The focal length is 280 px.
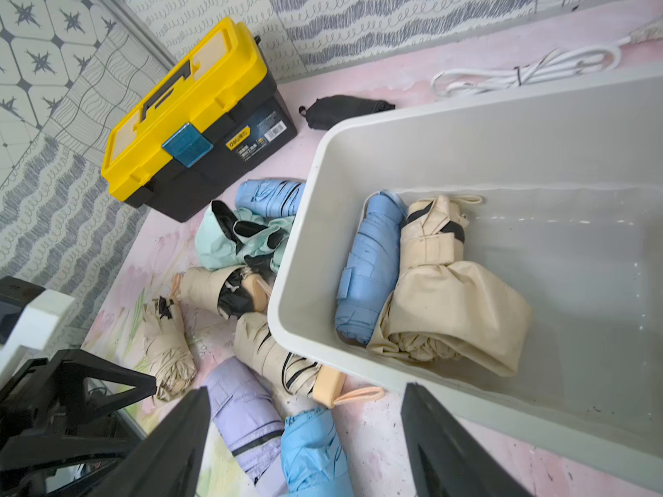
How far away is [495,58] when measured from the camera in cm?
41.8

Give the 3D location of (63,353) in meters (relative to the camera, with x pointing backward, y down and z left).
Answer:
(-0.226, 0.088, 0.240)

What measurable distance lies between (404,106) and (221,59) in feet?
0.96

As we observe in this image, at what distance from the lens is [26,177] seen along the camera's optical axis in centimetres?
51.6

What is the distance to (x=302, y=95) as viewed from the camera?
0.59 m

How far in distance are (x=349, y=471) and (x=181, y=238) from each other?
518 millimetres

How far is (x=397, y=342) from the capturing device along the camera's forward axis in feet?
0.93

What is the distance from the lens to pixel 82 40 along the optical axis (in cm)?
56.6

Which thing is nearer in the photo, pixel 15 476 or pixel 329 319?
pixel 15 476

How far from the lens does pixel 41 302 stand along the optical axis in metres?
0.17

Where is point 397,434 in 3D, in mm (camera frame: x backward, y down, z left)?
(-295, 176, -65)

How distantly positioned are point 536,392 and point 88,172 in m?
0.88

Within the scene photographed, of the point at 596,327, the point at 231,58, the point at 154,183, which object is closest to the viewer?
the point at 596,327

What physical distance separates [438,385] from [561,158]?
212 mm

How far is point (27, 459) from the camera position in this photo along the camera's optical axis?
152 millimetres

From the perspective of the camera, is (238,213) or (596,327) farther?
(238,213)

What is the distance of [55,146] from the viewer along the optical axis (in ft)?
1.80

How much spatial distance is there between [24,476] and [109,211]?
67.0 centimetres

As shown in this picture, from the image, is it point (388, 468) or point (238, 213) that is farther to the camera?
point (238, 213)

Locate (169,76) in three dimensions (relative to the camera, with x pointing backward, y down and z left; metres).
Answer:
(-0.490, -0.303, 0.307)

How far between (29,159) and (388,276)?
0.75 m

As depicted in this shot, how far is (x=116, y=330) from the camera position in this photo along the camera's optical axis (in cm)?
56.7

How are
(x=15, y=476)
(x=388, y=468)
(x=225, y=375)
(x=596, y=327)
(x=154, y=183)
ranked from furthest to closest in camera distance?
(x=154, y=183) > (x=225, y=375) > (x=388, y=468) > (x=596, y=327) > (x=15, y=476)
